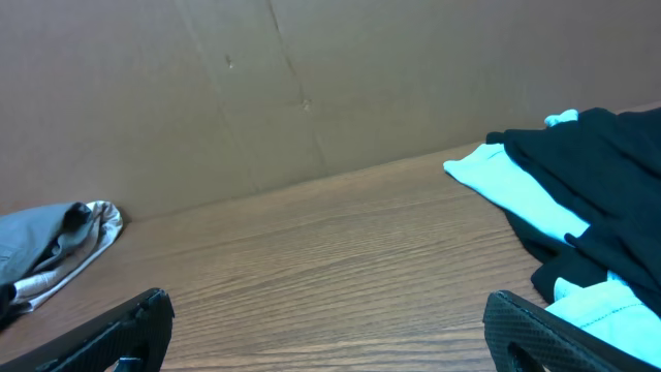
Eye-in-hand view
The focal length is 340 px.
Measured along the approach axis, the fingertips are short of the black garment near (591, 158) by 0.31 m.
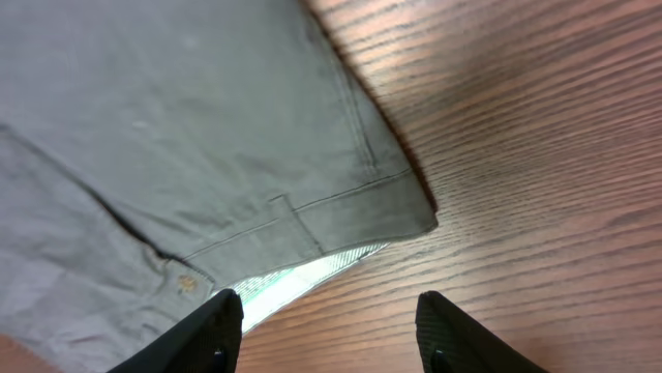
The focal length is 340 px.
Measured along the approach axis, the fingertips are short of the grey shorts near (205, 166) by 0.14 m.
